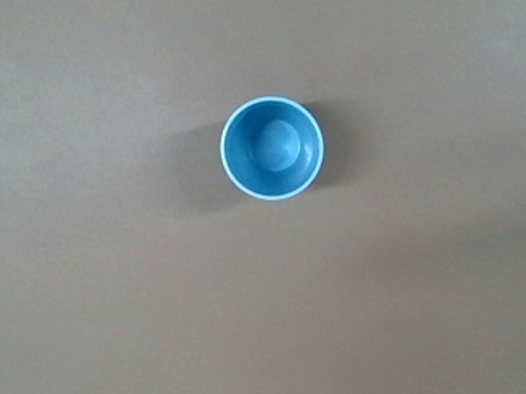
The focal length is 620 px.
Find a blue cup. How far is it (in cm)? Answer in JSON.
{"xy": [273, 146], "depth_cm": 56.2}
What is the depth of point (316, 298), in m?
0.605
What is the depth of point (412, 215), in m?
0.588
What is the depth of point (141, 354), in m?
0.616
